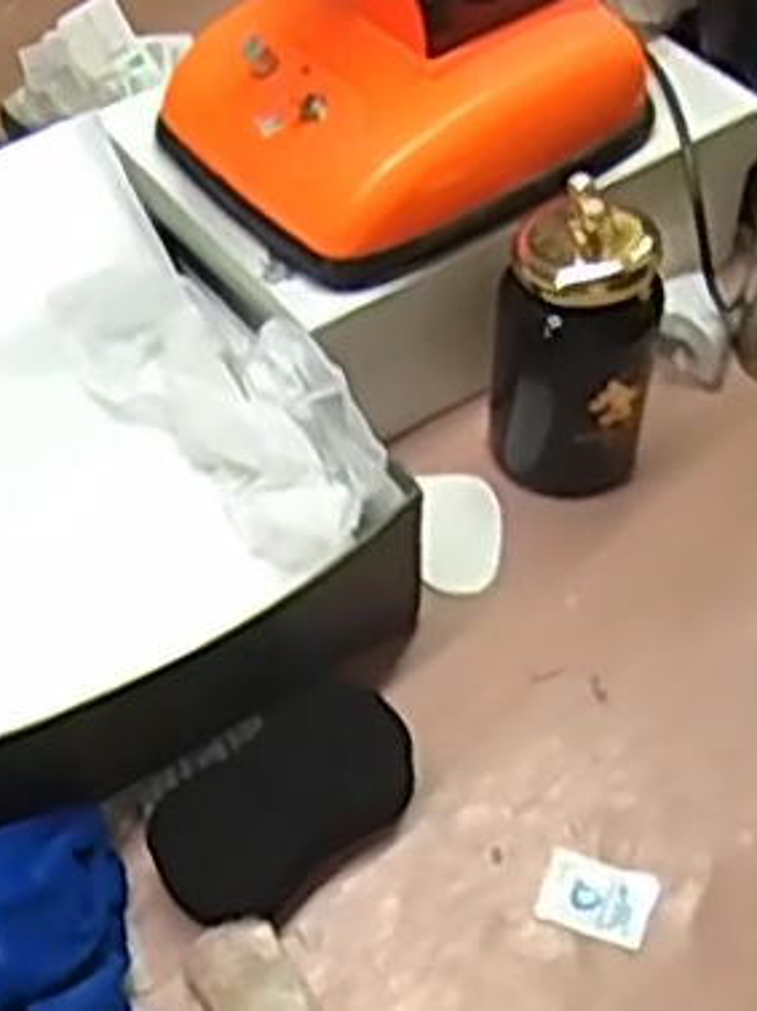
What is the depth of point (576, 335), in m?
0.758
